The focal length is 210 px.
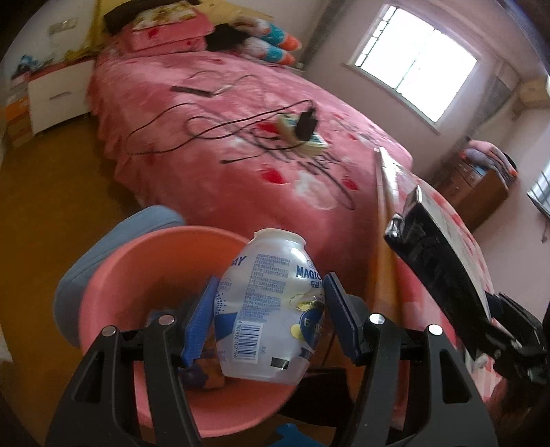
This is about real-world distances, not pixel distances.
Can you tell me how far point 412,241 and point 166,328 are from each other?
0.394ft

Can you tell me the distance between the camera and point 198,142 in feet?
1.233

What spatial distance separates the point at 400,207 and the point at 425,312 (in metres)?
0.169

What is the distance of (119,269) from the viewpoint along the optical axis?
0.517 feet

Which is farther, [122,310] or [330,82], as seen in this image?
[330,82]

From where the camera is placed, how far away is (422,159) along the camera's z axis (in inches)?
80.81

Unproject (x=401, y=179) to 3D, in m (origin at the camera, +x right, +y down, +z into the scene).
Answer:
(0.296, -0.103, 0.408)

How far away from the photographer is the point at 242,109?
57.2cm

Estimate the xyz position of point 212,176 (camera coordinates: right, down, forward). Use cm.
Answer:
(-10.2, -8.2, 34.6)

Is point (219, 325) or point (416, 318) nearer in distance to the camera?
point (219, 325)

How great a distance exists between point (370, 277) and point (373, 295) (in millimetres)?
28

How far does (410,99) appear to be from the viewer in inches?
74.69

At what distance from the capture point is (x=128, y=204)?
2.360 feet

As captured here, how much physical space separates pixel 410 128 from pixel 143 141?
2748 mm

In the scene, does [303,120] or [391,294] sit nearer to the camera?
[391,294]

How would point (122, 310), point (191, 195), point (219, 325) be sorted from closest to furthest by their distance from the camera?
point (219, 325) < point (122, 310) < point (191, 195)

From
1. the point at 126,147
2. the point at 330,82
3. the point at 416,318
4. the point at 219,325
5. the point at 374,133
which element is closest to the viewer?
the point at 219,325

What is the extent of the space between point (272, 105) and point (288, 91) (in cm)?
33.3

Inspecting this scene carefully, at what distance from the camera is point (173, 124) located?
0.399 m

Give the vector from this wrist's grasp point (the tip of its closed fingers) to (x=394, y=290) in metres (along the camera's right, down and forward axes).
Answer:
(0.125, 0.031, 0.049)

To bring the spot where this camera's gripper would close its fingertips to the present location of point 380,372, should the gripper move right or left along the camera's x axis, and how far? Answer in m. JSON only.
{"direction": "right", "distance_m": 0.032}

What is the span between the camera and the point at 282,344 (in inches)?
3.18

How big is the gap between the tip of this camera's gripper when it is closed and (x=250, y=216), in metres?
0.201

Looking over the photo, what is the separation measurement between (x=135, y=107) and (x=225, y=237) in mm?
543

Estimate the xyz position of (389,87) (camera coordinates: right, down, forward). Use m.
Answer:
(1.503, -1.749, 1.954)

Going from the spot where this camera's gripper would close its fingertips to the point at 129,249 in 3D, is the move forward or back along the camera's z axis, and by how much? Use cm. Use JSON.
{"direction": "forward", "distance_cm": 3.5}

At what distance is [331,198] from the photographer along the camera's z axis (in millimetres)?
408
